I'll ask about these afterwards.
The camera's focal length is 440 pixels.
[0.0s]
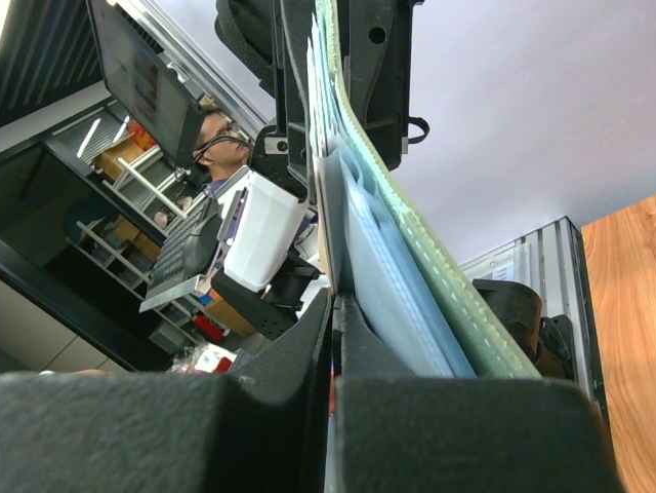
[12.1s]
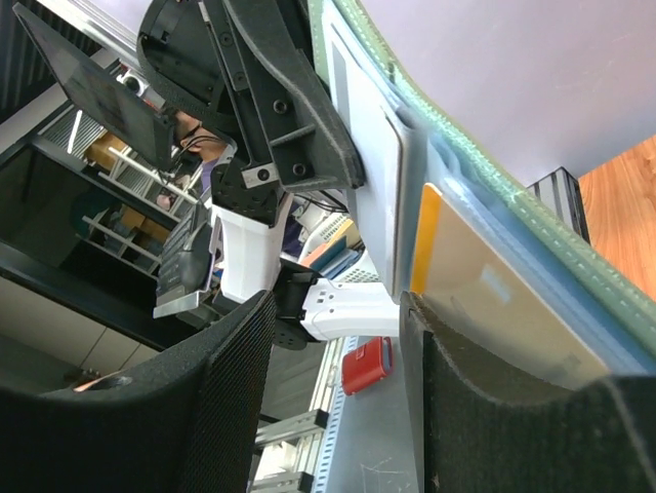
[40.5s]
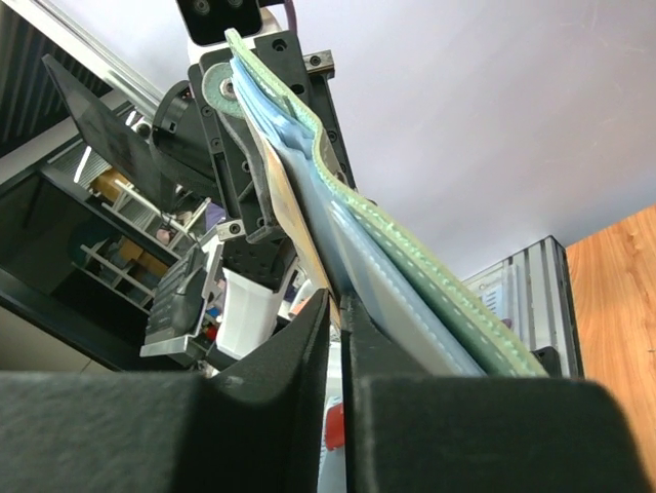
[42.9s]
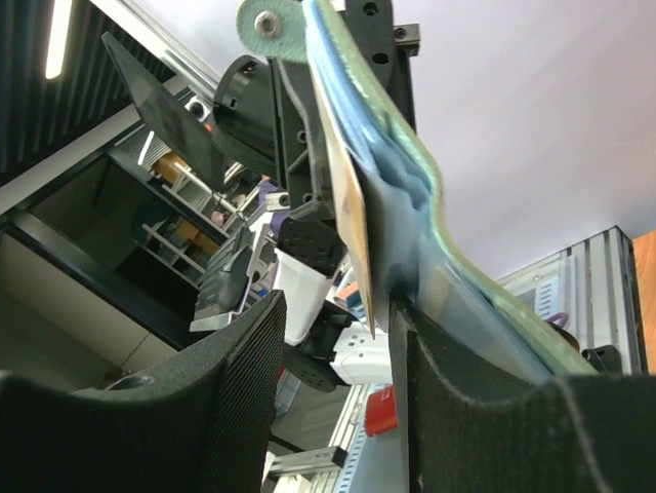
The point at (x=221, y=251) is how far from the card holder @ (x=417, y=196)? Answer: 29.5 inches.
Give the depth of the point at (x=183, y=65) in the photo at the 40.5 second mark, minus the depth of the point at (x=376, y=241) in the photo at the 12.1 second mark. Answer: 19.8 inches.
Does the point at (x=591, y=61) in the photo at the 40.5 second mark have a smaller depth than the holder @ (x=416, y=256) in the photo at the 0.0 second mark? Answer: No.
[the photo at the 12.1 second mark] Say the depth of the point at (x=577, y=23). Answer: 19.5 inches.
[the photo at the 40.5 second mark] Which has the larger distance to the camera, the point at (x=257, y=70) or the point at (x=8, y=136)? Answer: The point at (x=8, y=136).
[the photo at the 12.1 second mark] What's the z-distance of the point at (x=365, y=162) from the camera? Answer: 5.5 inches.
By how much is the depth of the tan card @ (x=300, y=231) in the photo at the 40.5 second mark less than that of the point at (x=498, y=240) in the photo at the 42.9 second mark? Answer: 22.6 inches.
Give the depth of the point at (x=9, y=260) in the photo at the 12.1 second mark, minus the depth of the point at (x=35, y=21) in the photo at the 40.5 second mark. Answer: 116.5 inches.
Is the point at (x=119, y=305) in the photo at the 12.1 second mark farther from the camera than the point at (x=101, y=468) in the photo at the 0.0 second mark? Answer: Yes.
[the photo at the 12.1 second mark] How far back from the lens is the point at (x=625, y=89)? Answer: 20.9 inches.
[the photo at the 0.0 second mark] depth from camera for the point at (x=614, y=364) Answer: 17.2 inches.
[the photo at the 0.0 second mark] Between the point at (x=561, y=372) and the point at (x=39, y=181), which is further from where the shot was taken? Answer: The point at (x=39, y=181).
